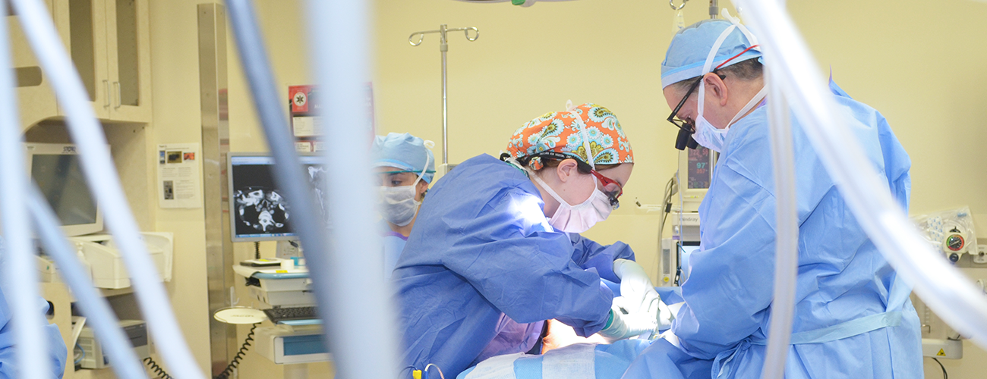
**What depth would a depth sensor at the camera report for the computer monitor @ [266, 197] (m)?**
3.18

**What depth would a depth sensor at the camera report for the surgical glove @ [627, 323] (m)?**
1.92

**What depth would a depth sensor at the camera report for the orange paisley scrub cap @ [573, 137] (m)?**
2.05

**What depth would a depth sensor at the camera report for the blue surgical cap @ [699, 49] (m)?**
1.75

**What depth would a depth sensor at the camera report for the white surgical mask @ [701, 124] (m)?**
1.79

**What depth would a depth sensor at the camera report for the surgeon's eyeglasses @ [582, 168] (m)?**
2.08

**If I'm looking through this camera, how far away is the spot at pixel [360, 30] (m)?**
0.67

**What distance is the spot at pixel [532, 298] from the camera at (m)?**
1.71

